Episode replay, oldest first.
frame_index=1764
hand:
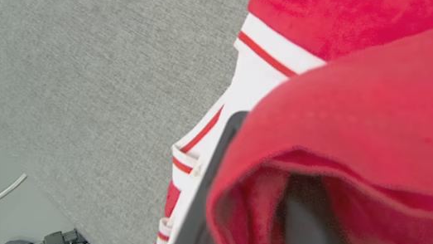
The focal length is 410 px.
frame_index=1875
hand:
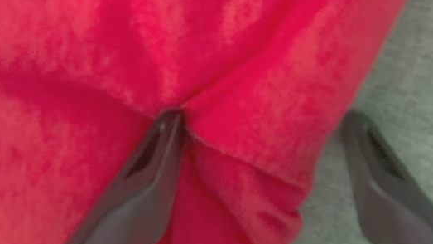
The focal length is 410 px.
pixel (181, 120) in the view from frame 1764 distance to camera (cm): 21
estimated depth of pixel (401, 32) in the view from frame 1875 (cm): 8
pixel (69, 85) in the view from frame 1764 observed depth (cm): 26
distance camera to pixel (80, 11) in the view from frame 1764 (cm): 26
